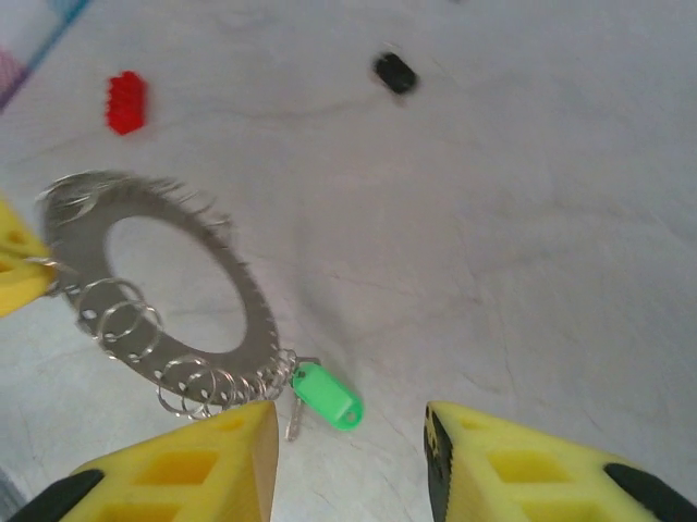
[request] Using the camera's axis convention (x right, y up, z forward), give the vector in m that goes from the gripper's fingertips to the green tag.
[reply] (-0.011, -0.044, 0.158)
